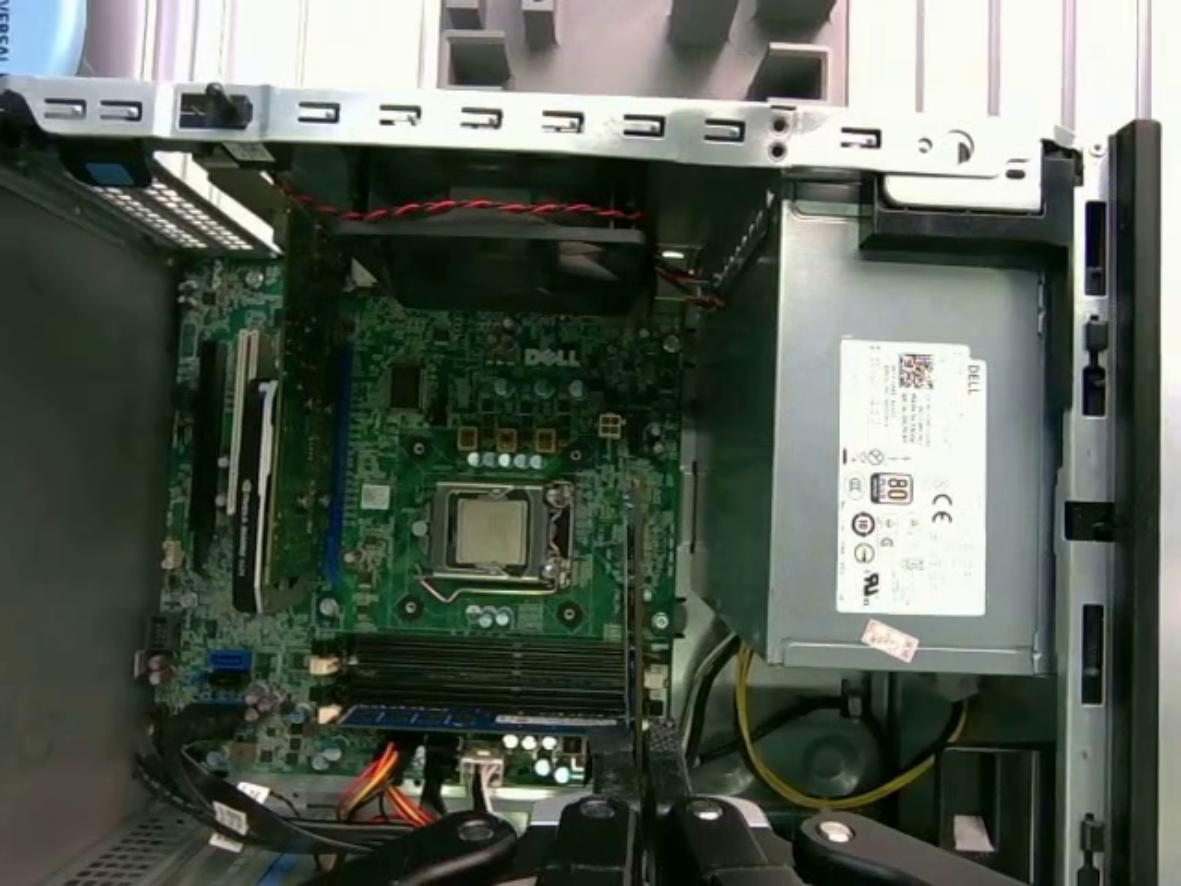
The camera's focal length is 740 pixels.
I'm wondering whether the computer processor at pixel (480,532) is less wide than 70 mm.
yes
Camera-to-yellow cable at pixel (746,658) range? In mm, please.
324
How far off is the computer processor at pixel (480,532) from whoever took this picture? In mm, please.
341
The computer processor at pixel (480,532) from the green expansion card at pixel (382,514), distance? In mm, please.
48
